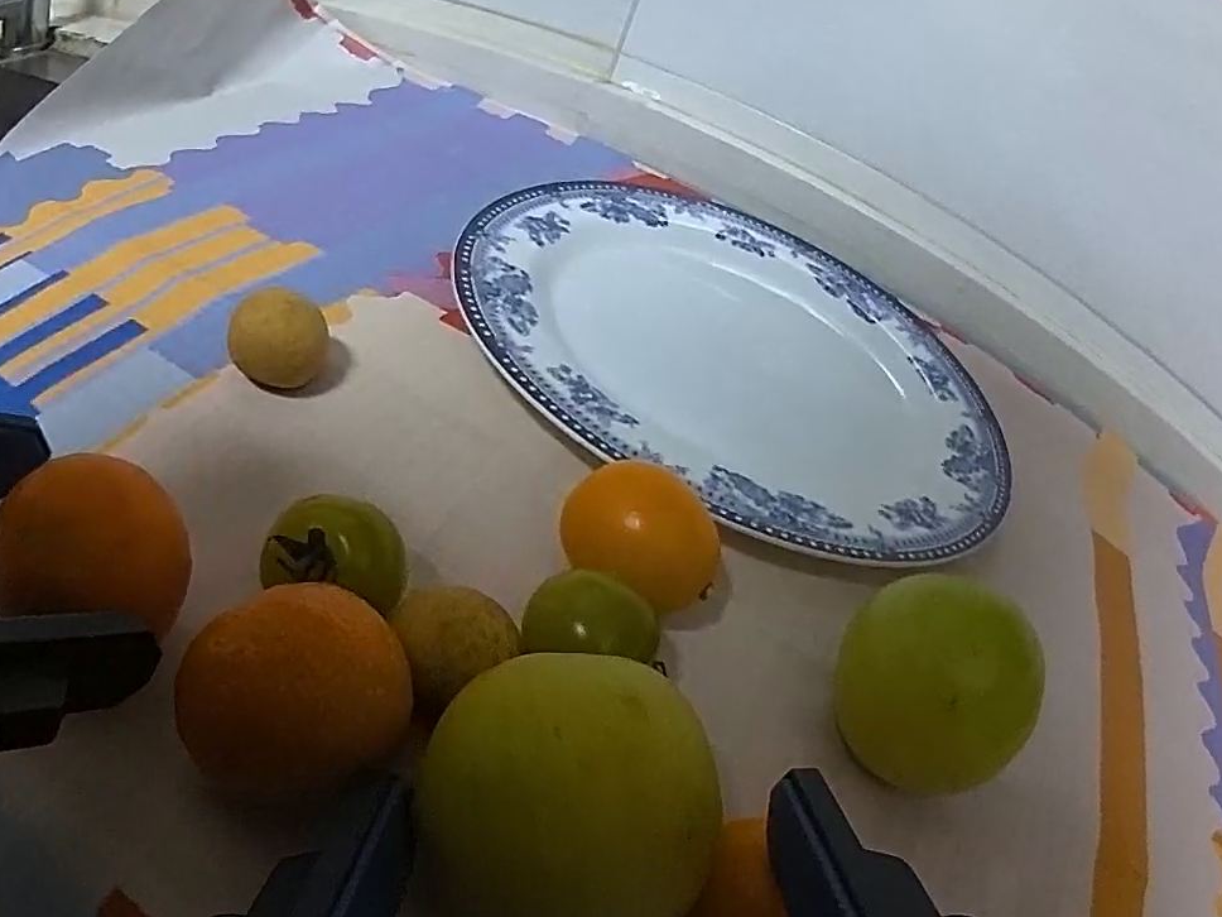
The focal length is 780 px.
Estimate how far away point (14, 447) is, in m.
0.12
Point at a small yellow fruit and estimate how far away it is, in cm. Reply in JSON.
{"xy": [275, 330], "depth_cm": 18.4}
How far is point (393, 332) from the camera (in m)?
0.23
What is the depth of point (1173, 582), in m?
0.29
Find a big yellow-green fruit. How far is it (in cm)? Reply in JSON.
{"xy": [569, 786], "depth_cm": 10.0}
